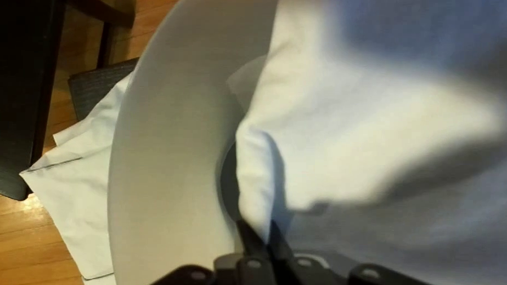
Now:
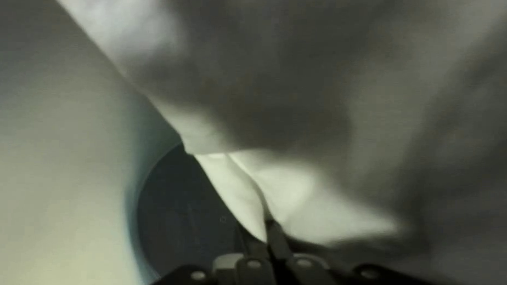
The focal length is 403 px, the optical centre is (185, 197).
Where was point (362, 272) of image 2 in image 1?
on the gripper
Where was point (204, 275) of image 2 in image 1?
on the gripper
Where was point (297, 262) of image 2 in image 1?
on the gripper
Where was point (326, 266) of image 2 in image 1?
on the gripper
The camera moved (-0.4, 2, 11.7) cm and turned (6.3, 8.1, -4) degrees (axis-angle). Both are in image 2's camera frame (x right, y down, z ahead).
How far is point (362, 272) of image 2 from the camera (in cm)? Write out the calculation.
Match in image 1: it moves with the camera, so can't triangulate
Depth ≈ 12.1 cm
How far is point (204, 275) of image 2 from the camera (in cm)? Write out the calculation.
Match in image 1: it moves with the camera, so can't triangulate
Depth ≈ 11.9 cm
